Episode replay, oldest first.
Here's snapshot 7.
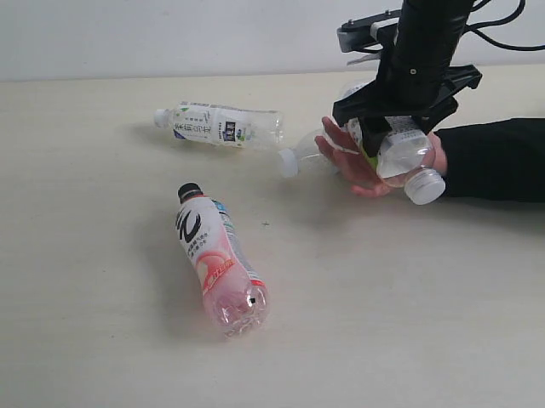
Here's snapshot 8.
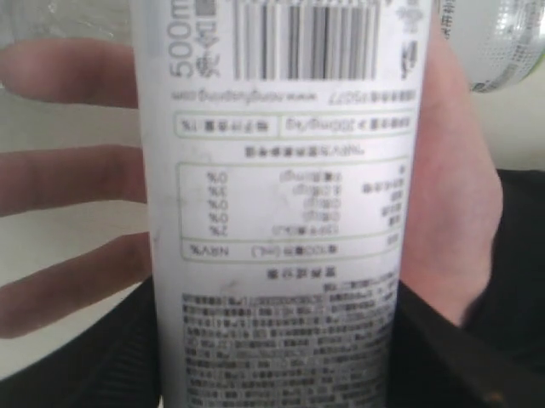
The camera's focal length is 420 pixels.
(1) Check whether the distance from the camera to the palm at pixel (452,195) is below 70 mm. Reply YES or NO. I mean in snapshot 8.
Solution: NO
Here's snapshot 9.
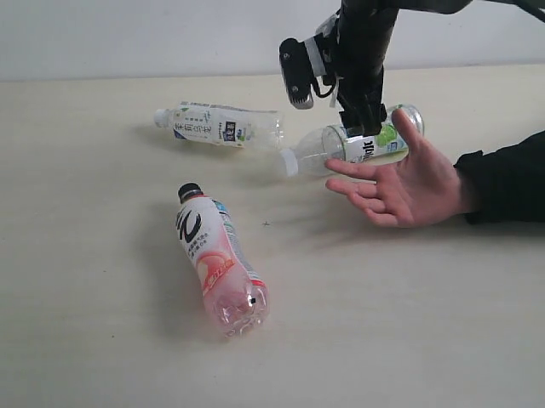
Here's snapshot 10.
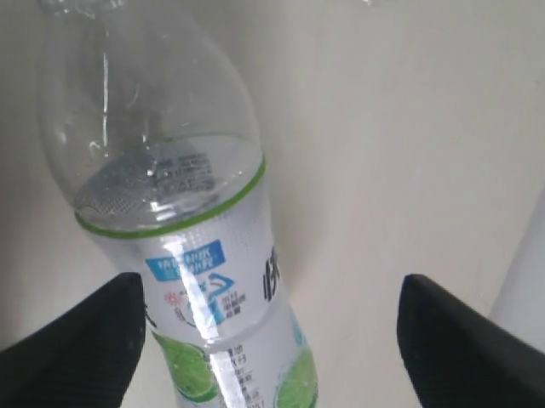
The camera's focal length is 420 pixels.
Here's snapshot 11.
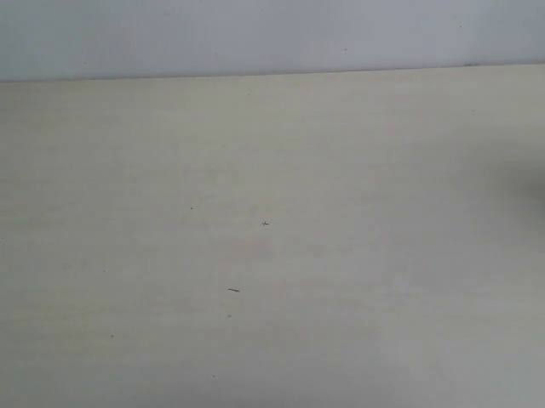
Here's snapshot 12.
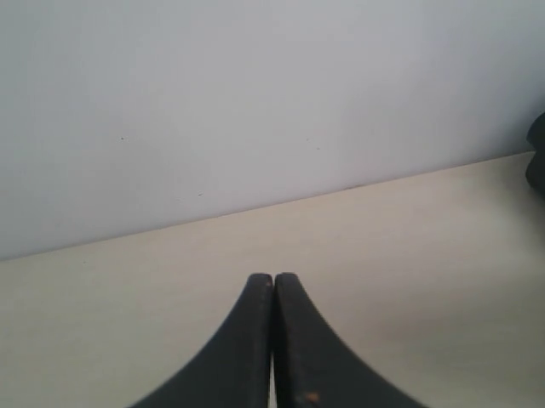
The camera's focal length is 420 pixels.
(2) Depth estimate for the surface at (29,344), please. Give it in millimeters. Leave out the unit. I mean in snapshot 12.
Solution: 490
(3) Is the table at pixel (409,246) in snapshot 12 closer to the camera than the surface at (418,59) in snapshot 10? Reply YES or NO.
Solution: NO
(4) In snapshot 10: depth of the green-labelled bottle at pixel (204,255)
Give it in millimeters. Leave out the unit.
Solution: 133
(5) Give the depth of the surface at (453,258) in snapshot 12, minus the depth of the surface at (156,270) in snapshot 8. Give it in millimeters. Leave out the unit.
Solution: 395
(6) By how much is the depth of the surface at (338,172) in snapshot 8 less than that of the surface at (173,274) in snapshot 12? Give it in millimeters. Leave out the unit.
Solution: 490
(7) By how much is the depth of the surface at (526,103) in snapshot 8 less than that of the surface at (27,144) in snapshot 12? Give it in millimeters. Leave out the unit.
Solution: 429
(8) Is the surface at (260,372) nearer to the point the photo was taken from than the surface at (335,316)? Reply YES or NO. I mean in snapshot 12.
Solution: YES
